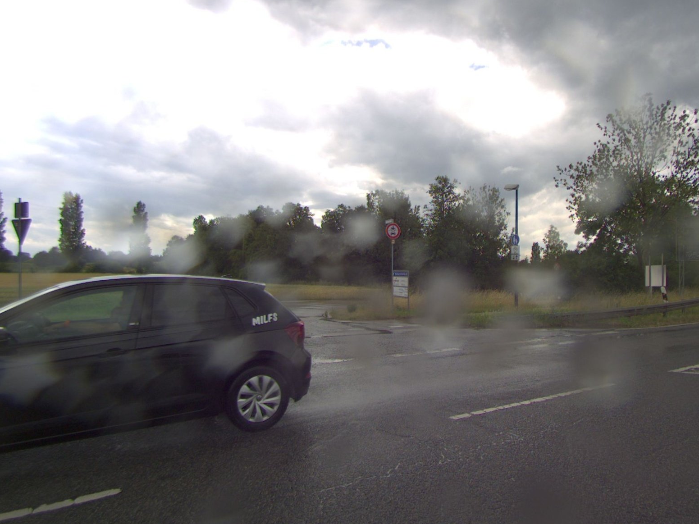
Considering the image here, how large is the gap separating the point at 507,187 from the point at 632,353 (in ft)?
33.3

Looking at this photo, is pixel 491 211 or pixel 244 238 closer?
pixel 491 211

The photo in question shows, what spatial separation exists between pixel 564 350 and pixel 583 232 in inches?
1772

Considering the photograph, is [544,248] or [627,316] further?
[544,248]

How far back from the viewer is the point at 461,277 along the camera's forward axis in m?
40.0

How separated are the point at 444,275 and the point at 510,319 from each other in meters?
25.8

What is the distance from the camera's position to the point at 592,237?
150 feet

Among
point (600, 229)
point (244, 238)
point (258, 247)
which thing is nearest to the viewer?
point (600, 229)

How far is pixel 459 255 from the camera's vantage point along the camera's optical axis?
128 ft

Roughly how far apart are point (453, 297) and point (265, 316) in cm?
2132

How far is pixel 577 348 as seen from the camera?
305 inches

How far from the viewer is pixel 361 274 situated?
53841 mm

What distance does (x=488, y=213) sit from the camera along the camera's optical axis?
41.6m

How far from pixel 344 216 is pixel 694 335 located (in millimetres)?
49649

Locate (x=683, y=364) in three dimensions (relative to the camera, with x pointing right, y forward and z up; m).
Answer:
(5.29, 6.71, -1.57)

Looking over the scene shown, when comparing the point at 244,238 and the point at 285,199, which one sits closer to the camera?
the point at 285,199

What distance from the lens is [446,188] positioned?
131 ft

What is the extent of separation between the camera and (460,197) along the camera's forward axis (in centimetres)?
4273

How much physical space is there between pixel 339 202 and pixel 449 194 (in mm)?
23003

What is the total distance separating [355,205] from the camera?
2206 inches

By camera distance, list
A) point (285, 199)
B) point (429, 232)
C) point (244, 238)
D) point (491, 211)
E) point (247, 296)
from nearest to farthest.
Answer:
1. point (247, 296)
2. point (429, 232)
3. point (491, 211)
4. point (285, 199)
5. point (244, 238)

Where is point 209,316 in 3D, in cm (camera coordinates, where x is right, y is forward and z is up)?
(-128, 416, -48)

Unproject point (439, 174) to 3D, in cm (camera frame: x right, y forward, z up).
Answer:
(840, 4104, 787)
